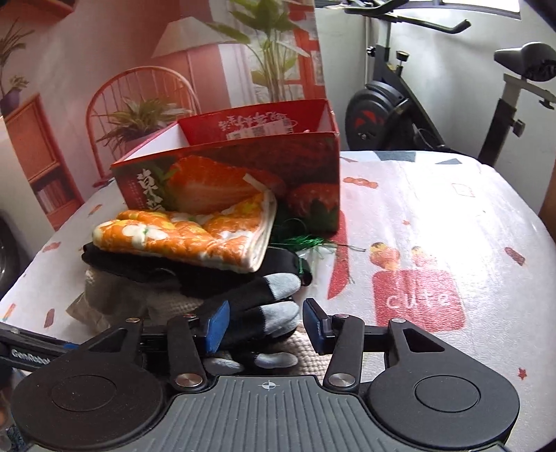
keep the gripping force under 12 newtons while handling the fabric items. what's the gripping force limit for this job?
12 newtons
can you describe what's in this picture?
a black gripper reaches over a table with a red box, an orange patterned fabric item and some dark and pale fabric items, with exercise bikes behind.
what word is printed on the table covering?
it says "cute" in pale letters on a red patch.
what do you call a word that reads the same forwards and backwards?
a palindrome
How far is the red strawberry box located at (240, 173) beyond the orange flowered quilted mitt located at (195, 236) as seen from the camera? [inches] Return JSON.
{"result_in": 2.6}
